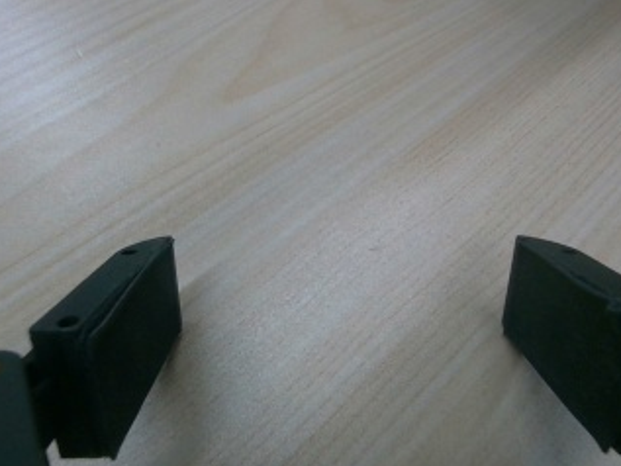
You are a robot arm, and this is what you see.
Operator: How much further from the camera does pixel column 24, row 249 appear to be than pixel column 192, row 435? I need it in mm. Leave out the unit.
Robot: 21
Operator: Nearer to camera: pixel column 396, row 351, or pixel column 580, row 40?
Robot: pixel column 396, row 351
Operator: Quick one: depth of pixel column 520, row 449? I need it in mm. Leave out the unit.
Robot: 92
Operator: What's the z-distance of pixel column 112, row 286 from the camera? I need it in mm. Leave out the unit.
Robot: 69
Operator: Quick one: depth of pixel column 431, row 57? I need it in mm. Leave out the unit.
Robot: 152
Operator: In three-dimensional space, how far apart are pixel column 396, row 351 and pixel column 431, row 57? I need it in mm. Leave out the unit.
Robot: 106
